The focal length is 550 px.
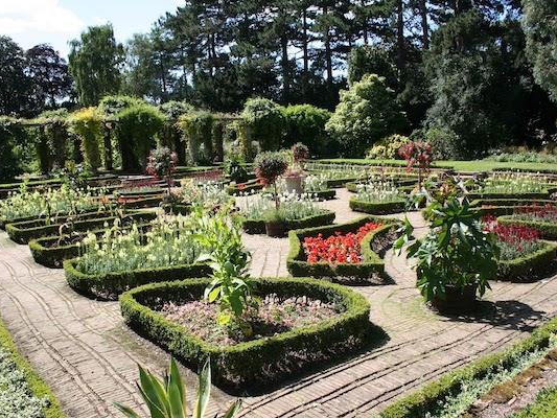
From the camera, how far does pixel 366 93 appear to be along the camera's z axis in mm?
31963

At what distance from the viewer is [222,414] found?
15.4 feet

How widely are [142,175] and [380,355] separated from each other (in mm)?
23545

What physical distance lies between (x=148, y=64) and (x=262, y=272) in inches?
1751

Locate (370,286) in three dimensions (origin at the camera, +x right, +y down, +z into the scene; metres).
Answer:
(1.39, 1.18, 8.30)

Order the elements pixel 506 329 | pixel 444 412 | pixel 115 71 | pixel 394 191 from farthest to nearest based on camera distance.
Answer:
pixel 115 71 > pixel 394 191 > pixel 506 329 > pixel 444 412

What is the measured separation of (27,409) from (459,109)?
27638 mm

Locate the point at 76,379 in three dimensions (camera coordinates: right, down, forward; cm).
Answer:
(-199, 169, 539)

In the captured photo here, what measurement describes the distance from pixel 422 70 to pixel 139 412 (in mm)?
31181

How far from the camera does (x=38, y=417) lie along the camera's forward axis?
4245 millimetres

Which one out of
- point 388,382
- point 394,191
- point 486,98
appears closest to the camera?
point 388,382

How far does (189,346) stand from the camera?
552 cm

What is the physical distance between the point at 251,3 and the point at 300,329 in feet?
126

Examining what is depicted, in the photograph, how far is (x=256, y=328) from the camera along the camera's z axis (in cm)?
601

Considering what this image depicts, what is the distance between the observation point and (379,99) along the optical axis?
32.2 meters

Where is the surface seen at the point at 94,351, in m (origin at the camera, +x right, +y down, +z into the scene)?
(-2.05, 1.59, 6.08)

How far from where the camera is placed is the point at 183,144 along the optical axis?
106 ft

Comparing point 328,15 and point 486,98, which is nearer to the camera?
point 486,98

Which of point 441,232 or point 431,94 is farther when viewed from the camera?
point 431,94

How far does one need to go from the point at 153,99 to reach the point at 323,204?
39.4 meters

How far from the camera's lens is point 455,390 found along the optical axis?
4.58 meters

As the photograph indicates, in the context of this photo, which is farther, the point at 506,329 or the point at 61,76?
the point at 61,76

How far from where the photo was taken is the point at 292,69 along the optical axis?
4088 centimetres
